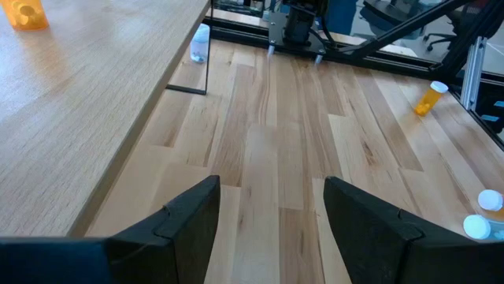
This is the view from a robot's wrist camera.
| axial distance tip to the white cap at (x=491, y=200) | 7.3 inches. |
| side shift to align with the white cap at (x=491, y=200) | Right by 11.6 inches. |
| wrist frame vert delta from the gripper's centerline to the white cap at (x=491, y=200) | Down by 4.9 inches. |
